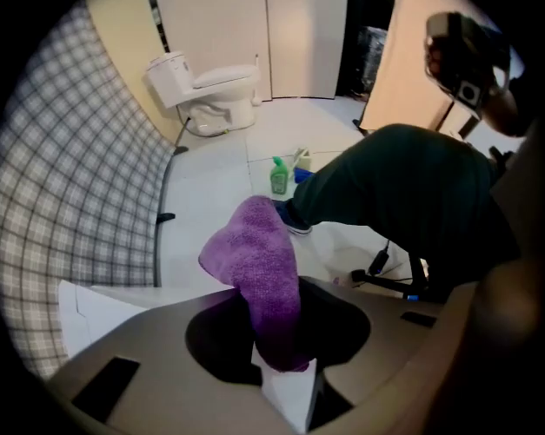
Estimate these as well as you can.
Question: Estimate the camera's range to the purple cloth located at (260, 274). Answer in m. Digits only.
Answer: 0.070

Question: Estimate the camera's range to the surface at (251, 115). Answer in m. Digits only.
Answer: 0.918

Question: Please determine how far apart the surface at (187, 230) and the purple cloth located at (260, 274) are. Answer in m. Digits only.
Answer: 0.697

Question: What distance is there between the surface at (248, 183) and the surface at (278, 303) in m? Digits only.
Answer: 0.704

